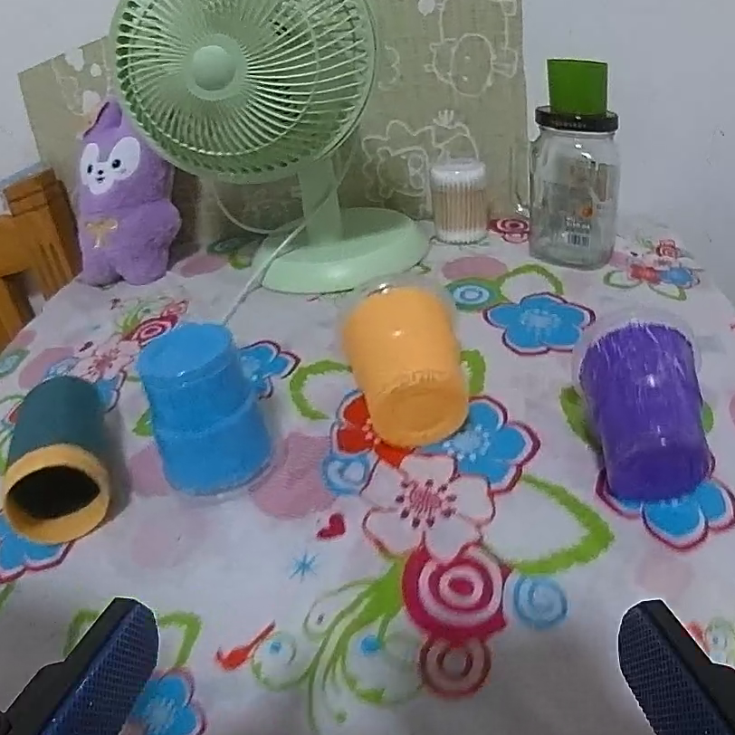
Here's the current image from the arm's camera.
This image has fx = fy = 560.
Q: how long the orange cup at <398, 334> in real life
Answer in cm. Format: JSON
A: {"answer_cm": 9.5}
Q: please estimate depth for the orange cup at <398, 334>
Answer in cm. Format: JSON
A: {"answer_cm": 29.6}
Q: What distance separates the purple cup at <640, 371> from the camera (cm)? Format: JSON
A: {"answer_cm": 25.3}
